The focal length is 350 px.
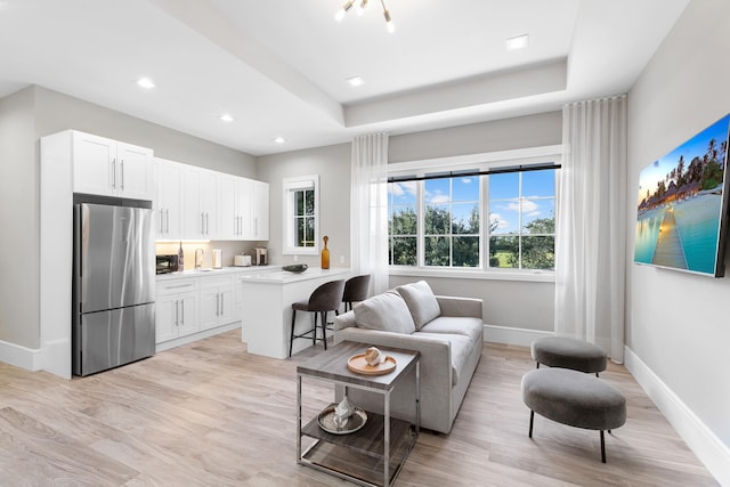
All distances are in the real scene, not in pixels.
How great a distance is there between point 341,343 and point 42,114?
3749 mm

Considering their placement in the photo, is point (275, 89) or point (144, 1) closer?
point (144, 1)

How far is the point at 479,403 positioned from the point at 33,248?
172 inches

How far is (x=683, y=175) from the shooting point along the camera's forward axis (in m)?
2.22

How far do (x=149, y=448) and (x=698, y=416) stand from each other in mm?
3369

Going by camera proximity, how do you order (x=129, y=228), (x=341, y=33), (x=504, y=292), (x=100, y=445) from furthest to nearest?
(x=504, y=292)
(x=129, y=228)
(x=341, y=33)
(x=100, y=445)

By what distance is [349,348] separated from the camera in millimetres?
2330

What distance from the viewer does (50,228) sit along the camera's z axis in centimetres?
336

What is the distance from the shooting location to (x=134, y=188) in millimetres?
3797

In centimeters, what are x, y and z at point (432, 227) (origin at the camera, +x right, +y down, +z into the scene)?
(95, -22, 488)

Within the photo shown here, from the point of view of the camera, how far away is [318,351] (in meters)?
4.04

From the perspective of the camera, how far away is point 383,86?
13.2 ft

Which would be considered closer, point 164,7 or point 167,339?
point 164,7

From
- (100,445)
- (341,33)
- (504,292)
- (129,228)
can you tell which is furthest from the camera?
(504,292)

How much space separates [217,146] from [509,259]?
464 cm

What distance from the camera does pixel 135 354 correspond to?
3.69 meters

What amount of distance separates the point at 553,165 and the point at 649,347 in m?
2.14

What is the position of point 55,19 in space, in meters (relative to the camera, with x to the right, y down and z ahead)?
(-2.17, -1.57, 2.44)

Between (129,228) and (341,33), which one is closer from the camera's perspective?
(341,33)

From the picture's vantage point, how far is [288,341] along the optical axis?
388 centimetres

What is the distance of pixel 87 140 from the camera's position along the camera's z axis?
3.39 metres

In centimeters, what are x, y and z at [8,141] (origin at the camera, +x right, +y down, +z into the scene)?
(-373, -106, 364)

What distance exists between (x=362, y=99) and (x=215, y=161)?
258cm
